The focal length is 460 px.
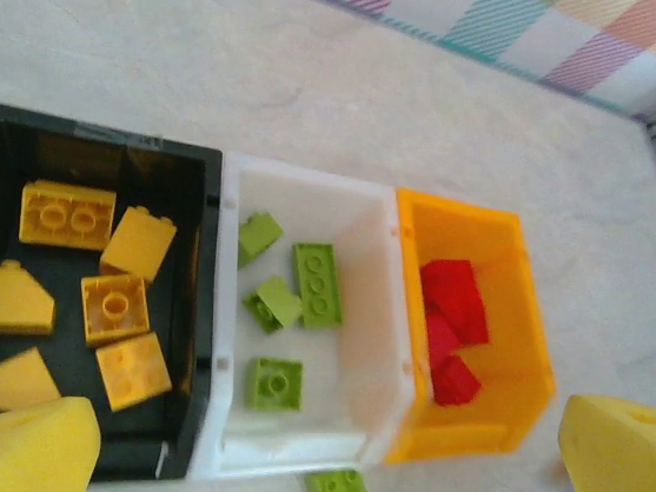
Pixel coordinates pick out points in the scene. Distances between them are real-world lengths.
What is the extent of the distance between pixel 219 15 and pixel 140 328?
296 millimetres

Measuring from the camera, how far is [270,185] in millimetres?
293

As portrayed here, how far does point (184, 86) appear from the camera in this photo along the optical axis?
368 mm

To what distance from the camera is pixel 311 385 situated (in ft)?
1.074

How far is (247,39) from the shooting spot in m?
0.414

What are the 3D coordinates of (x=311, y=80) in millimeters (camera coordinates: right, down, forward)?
(-15, -155, 431)

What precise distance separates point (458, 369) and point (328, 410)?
104 millimetres

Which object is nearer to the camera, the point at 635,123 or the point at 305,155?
the point at 305,155

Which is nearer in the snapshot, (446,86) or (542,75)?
(446,86)

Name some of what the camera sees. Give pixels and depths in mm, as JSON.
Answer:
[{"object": "white bin", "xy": [383, 352], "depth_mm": 293}, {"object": "orange bin", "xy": [519, 317], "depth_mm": 350}, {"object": "black bin", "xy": [207, 268], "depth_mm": 244}]

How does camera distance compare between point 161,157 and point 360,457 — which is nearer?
point 161,157

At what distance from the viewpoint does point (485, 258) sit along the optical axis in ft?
1.261

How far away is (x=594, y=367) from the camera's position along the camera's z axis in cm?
46.9

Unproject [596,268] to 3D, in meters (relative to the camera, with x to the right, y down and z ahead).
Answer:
(0.308, 0.026, 0.529)

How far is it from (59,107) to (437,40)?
0.436 meters

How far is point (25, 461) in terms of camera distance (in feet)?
0.236

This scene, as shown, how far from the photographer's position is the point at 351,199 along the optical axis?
317 millimetres

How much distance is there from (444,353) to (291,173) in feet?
0.578
